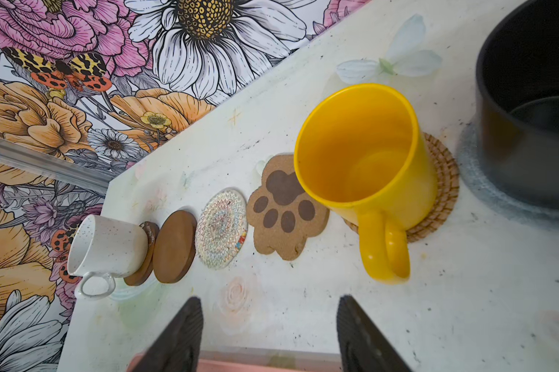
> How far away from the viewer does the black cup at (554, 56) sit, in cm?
14.5 cm
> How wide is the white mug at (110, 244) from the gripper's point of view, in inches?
4.7 in
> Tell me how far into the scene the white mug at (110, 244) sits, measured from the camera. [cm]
39.5 cm
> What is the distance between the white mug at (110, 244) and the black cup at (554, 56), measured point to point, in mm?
518 mm
